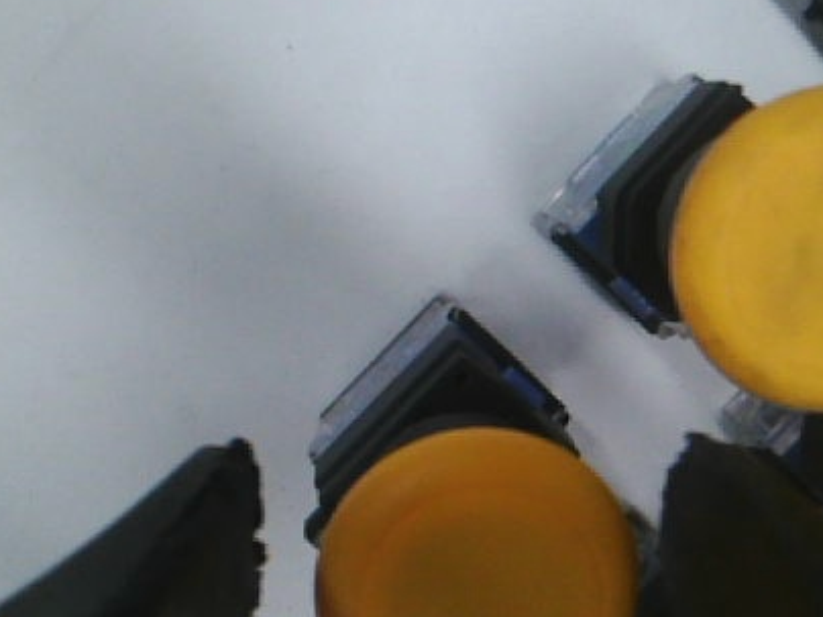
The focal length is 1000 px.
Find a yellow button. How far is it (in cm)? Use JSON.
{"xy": [475, 575], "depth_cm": 11.7}
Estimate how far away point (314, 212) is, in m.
0.184
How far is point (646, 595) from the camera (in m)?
0.177
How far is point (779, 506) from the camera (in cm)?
10.2
